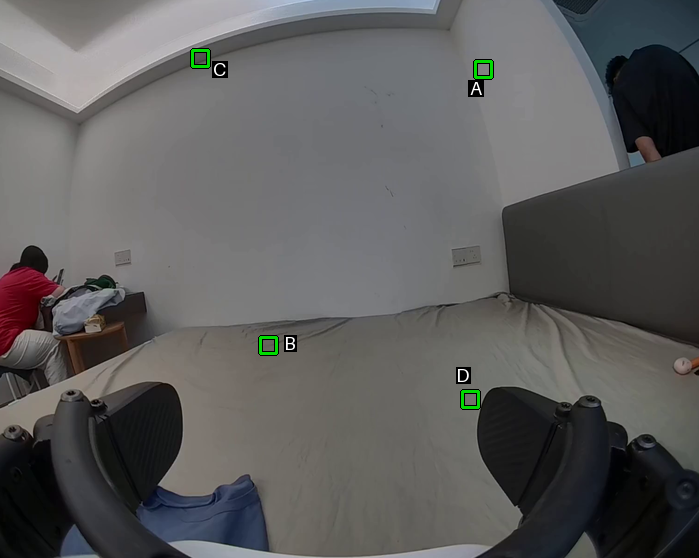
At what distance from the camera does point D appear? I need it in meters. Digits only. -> 0.519
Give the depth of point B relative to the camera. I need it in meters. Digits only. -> 1.064
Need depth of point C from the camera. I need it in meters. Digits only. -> 1.219
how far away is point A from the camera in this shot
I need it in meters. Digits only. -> 1.116
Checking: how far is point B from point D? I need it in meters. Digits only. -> 0.816
